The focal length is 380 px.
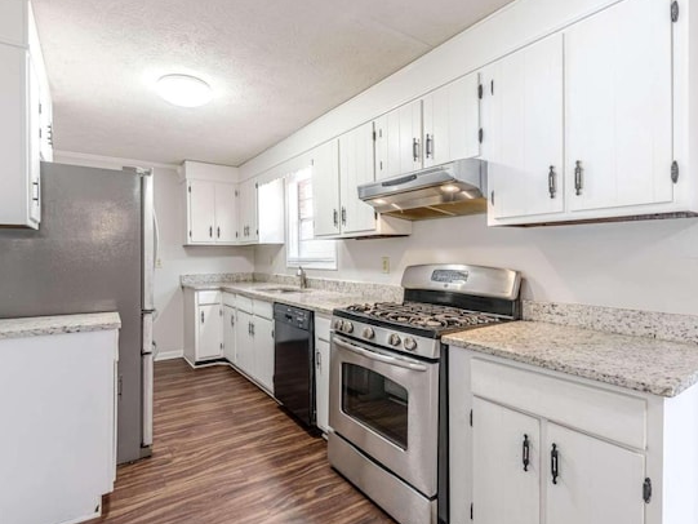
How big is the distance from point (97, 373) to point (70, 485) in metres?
0.53

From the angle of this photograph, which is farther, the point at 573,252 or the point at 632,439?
the point at 573,252

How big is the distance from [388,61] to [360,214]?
1.01 meters

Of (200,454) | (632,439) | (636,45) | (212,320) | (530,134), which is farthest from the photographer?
(212,320)

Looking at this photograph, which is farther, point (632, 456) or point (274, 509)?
point (274, 509)

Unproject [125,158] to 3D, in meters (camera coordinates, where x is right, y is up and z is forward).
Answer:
(-2.70, 1.25, 4.42)

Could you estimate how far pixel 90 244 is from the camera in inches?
84.4

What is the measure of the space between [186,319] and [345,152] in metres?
3.11

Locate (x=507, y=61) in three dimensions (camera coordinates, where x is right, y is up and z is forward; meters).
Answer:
(0.76, 0.96, 1.86)

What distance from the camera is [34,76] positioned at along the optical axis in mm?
1825

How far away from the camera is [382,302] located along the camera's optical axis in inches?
109

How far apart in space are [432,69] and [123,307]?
2.34 meters

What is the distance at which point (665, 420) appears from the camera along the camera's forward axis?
113 cm

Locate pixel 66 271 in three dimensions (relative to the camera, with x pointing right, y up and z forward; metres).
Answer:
(-1.60, -0.06, 2.07)

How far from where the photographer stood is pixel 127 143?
3.89 meters

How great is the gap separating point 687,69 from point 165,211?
16.2ft

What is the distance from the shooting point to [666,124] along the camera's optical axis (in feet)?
4.56

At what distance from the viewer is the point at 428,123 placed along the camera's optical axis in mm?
2244

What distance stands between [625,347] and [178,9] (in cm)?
246

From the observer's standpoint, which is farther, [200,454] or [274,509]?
[200,454]

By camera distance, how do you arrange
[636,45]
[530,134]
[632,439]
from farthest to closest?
1. [530,134]
2. [636,45]
3. [632,439]

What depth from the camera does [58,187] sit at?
206 centimetres

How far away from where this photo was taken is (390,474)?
190cm
